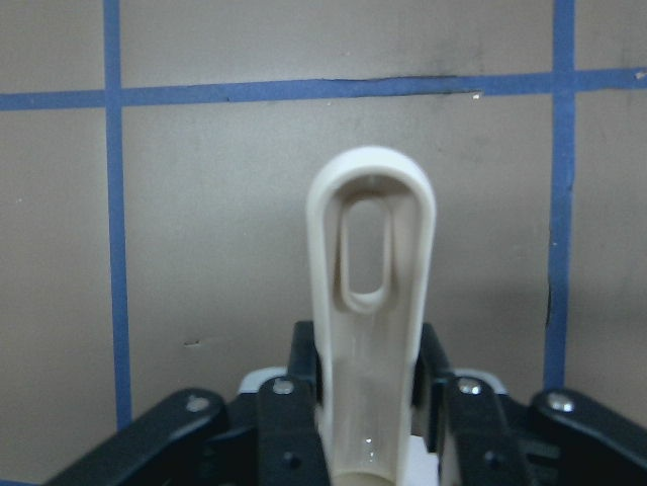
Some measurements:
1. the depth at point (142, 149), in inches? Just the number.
10.8
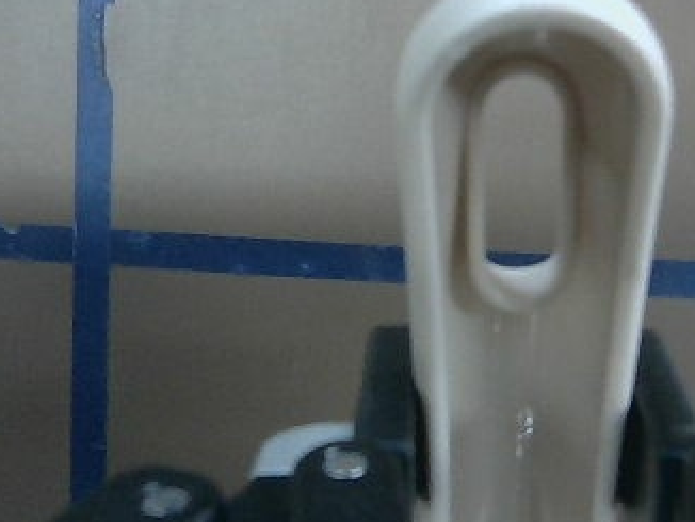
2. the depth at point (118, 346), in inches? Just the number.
10.9
